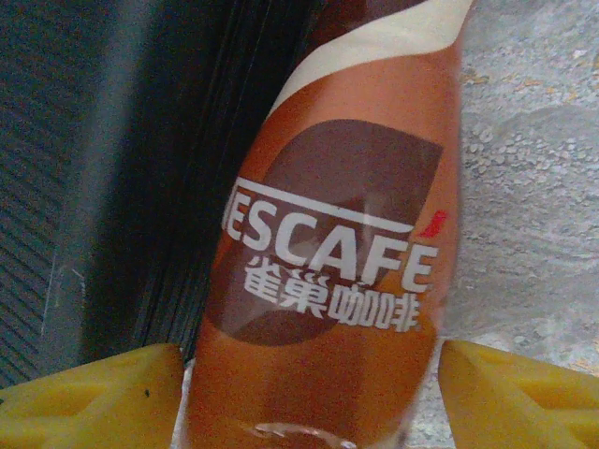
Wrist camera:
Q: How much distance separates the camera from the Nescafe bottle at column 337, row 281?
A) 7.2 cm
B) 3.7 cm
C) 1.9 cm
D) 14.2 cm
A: A
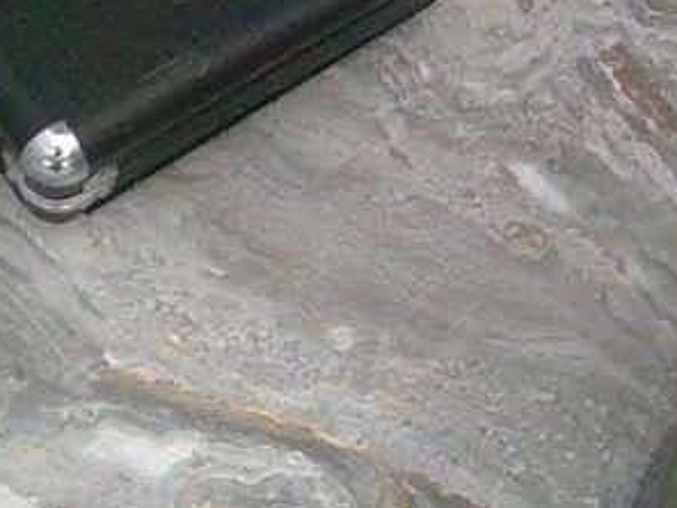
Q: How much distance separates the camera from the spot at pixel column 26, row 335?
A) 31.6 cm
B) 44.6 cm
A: A
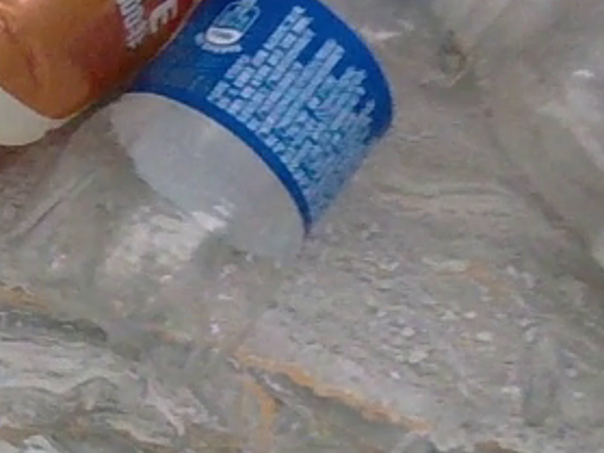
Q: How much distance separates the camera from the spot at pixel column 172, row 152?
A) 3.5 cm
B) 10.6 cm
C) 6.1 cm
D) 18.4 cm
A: D
